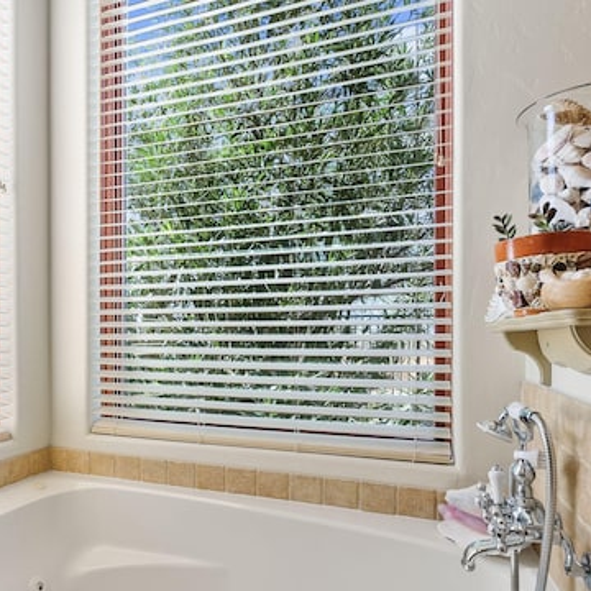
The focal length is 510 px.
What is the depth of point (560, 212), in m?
0.995
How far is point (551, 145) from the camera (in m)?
1.039
